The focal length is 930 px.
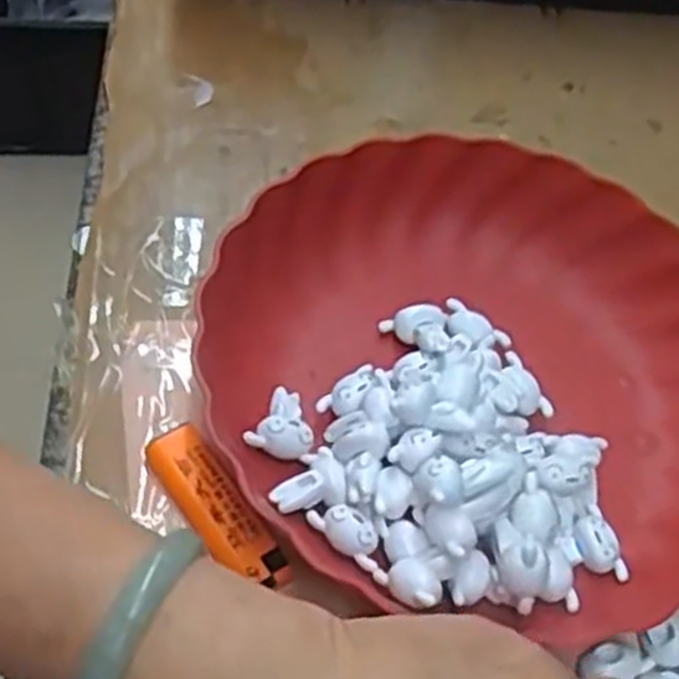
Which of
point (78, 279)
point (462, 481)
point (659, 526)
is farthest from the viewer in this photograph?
point (78, 279)

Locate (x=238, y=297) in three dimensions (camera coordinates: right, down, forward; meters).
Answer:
(-0.044, -0.018, 0.412)

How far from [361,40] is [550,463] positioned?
313mm

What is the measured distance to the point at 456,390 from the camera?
1.286 feet

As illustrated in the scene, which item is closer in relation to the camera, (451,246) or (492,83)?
(451,246)

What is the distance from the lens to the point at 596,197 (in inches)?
18.42

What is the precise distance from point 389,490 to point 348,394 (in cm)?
5.2

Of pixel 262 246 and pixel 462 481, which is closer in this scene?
pixel 462 481

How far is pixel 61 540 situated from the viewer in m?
0.278

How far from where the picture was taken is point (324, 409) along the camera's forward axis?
412 millimetres

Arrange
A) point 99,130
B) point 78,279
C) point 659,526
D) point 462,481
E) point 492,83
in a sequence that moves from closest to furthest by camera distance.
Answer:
point 462,481 → point 659,526 → point 78,279 → point 99,130 → point 492,83

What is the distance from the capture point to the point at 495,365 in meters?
0.425

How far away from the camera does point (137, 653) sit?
26.2cm

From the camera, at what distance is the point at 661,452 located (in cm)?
43.4

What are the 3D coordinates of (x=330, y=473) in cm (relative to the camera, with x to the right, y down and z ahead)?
(-0.4, 5.6, 38.4)

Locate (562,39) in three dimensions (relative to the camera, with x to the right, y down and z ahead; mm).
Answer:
(143, -191, 624)

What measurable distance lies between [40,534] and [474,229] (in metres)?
0.287

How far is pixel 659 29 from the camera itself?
64.5 centimetres

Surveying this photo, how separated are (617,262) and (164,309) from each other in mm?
222

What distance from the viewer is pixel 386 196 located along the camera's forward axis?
0.473 m

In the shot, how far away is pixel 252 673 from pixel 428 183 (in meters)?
0.288

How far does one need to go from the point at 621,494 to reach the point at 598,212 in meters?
0.139
